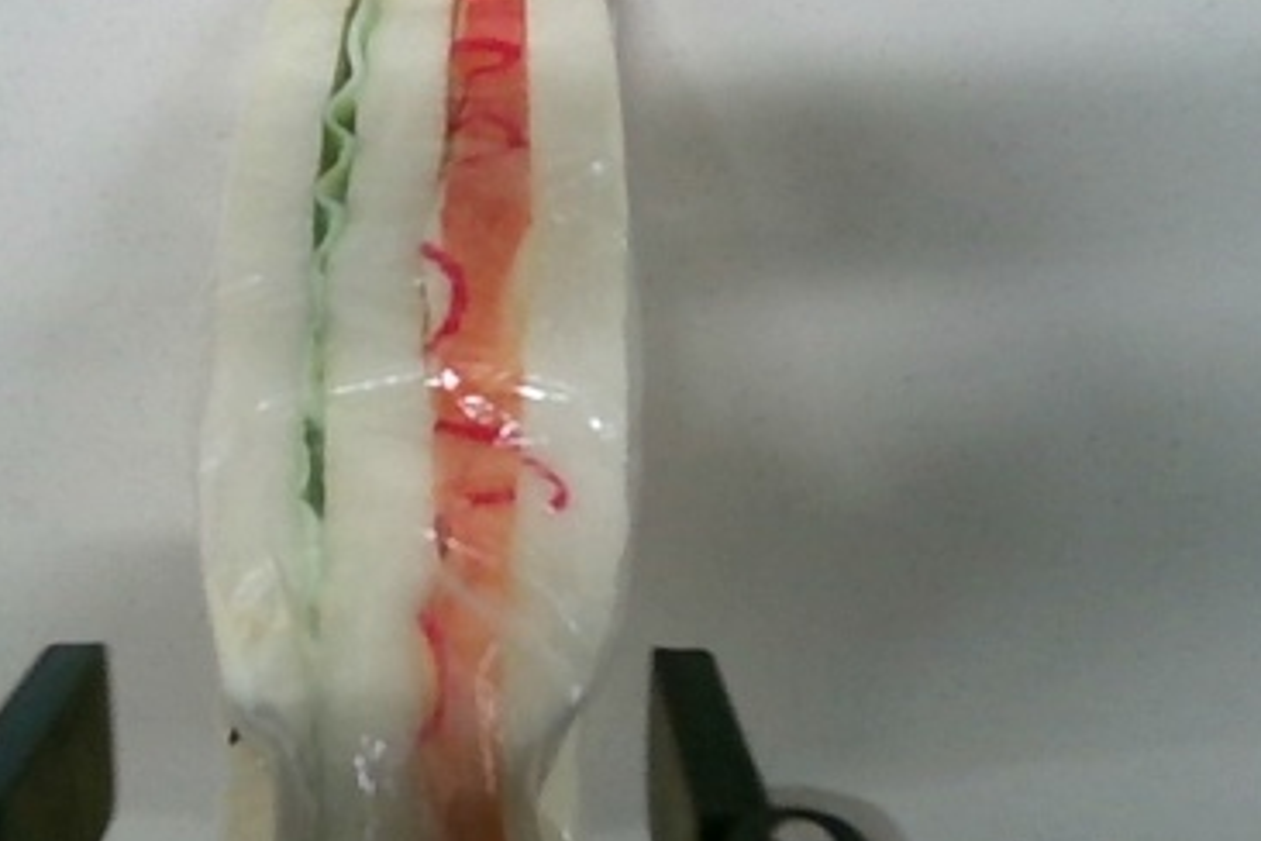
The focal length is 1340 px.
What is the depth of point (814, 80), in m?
0.197
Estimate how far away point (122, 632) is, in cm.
22.5
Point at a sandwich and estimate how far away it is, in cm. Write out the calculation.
Location: (428, 456)
Edges: (198, 498), (628, 498)
Apparent size = 628 - 198 = 430 px
Actual size ≈ 4.7 cm
Distance from the camera = focal length · actual size / apparent size = 1340 · 4.7 / 430 = 14.6 cm
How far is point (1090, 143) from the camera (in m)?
0.197
